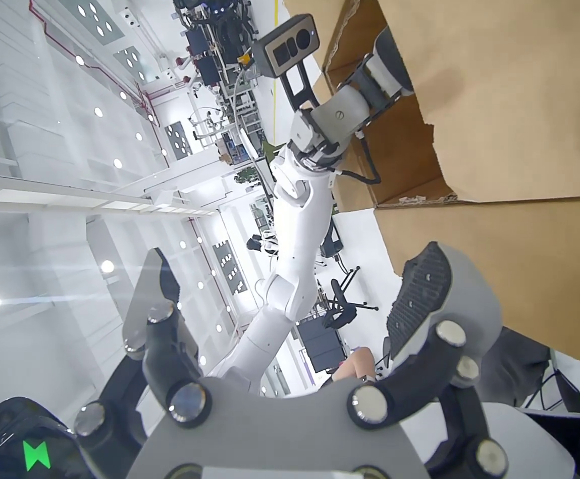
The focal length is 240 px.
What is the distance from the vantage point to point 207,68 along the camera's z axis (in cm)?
417.7

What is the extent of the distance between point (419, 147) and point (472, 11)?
0.308 m

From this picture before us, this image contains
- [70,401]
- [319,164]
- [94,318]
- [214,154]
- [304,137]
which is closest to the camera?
[304,137]

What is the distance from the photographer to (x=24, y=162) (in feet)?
10.942

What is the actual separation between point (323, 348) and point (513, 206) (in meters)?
4.717

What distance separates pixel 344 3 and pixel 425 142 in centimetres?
25.8

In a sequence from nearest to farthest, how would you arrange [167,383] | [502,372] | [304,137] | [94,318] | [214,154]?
[167,383]
[304,137]
[502,372]
[94,318]
[214,154]

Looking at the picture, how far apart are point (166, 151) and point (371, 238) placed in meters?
6.335

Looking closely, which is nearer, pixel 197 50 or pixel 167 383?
pixel 167 383

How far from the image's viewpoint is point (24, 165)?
131.50 inches

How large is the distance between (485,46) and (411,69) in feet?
0.228

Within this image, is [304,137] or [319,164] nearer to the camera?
[304,137]

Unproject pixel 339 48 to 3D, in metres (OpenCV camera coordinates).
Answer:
(0.074, -0.286, 0.346)

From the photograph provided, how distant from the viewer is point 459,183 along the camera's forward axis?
0.198 metres

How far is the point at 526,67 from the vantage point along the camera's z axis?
0.382 ft

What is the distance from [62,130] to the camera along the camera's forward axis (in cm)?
403.7

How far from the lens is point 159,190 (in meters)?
6.233

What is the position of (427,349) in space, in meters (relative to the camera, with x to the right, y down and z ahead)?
(0.039, 0.031, 0.066)

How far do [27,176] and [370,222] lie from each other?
4947mm

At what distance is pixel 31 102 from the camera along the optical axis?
3517 mm

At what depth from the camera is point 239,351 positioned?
550mm

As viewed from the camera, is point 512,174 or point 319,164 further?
point 319,164

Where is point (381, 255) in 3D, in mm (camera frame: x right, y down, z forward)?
(879, 166, 2348)
